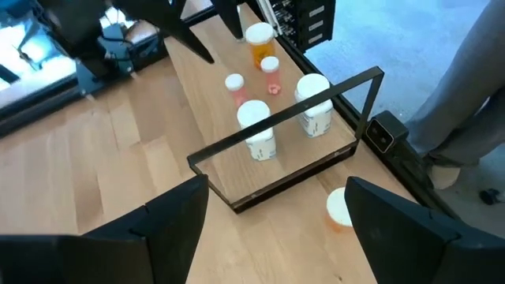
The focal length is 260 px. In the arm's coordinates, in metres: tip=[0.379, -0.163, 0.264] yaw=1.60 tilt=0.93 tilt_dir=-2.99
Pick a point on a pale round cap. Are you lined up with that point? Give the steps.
Pale round cap: pixel (335, 202)
Where the gripper would land, going straight down: (299, 269)
Offset right in the image ≈ 0.051 m
Offset up in the image ≈ 0.062 m
Image right, in the arm's axes = (cos(yaw), sin(yaw)) = (cos(1.60), sin(1.60)) = (-0.029, 1.000)
Image up, in the arm's axes = (-sin(yaw), cos(yaw)) = (-1.000, -0.029)
Move = offset right * image right + offset up * image up = 0.051 * (-0.029, 1.000) + 0.062 * (-1.000, -0.029) = (-0.063, 0.049) m
Goal = tip + move = (0.379, -0.163) + (-0.063, 0.049) = (0.316, -0.114) m
Distance to move = sqrt((-0.063)^2 + 0.049^2) = 0.080 m
Lined up (within 0.02 m)? 0.080 >= 0.02, so no
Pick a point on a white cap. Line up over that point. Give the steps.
White cap: pixel (260, 31)
Where the gripper would land, going straight down: (299, 269)
Offset right in the image ≈ -0.024 m
Offset up in the image ≈ 0.327 m
Image right, in the arm's axes = (cos(yaw), sin(yaw)) = (cos(1.60), sin(1.60)) = (-0.029, 1.000)
Image up, in the arm's axes = (-sin(yaw), cos(yaw)) = (-1.000, -0.029)
Move = offset right * image right + offset up * image up = -0.024 * (-0.029, 1.000) + 0.327 * (-1.000, -0.029) = (-0.326, -0.033) m
Goal = tip + move = (0.379, -0.163) + (-0.326, -0.033) = (0.053, -0.196) m
Distance to move = sqrt((-0.326)^2 + (-0.033)^2) = 0.328 m
Lined up to begin with (within 0.02 m)? 0.328 >= 0.02, so no
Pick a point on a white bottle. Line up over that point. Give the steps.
White bottle: pixel (253, 113)
Where the gripper would land, going straight down: (299, 269)
Offset right in the image ≈ -0.035 m
Offset up in the image ≈ 0.154 m
Image right, in the arm's axes = (cos(yaw), sin(yaw)) = (cos(1.60), sin(1.60)) = (-0.029, 1.000)
Image up, in the arm's axes = (-sin(yaw), cos(yaw)) = (-1.000, -0.029)
Move = offset right * image right + offset up * image up = -0.035 * (-0.029, 1.000) + 0.154 * (-1.000, -0.029) = (-0.153, -0.039) m
Goal = tip + move = (0.379, -0.163) + (-0.153, -0.039) = (0.226, -0.202) m
Distance to move = sqrt((-0.153)^2 + (-0.039)^2) = 0.158 m
Lined up to begin with (within 0.02 m)? 0.158 >= 0.02, so no
